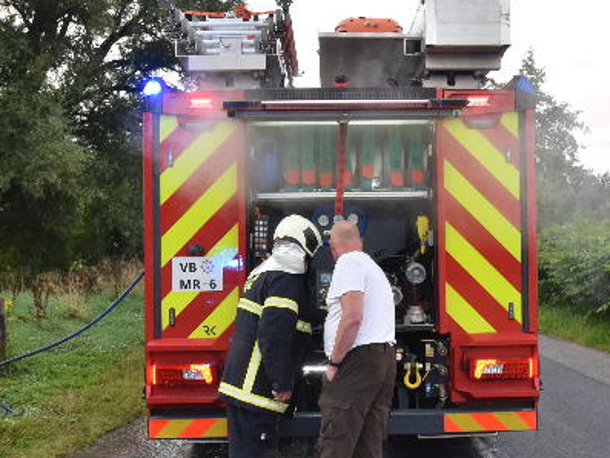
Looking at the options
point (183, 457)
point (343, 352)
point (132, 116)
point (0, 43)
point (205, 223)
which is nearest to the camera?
point (343, 352)

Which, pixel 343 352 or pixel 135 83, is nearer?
pixel 343 352

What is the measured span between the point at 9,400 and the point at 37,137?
37.7 feet

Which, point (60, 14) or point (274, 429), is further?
point (60, 14)

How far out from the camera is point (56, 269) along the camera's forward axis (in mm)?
24611

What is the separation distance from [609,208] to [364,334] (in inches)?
1065

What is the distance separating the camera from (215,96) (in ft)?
17.0

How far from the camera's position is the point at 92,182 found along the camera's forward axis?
21120mm

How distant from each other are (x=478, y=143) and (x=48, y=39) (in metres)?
18.9

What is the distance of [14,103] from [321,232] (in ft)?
49.1

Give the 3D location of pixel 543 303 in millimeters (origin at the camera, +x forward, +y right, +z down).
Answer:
(17970, 5378, 1683)

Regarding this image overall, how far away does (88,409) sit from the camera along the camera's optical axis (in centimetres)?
798

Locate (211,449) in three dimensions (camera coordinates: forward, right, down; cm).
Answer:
(666, -75, 178)

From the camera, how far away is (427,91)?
17.1 feet

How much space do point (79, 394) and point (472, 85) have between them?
5188 millimetres

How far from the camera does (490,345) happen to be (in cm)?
488

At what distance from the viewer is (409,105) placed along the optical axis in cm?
482

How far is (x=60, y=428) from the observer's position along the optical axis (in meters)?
7.28

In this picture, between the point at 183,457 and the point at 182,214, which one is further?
the point at 183,457

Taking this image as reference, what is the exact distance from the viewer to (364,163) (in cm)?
558

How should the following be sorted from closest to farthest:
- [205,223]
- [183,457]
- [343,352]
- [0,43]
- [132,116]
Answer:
[343,352] < [205,223] < [183,457] < [0,43] < [132,116]

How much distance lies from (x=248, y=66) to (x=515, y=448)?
356 cm

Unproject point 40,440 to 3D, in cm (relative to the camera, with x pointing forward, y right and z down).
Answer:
(689, -216, 174)
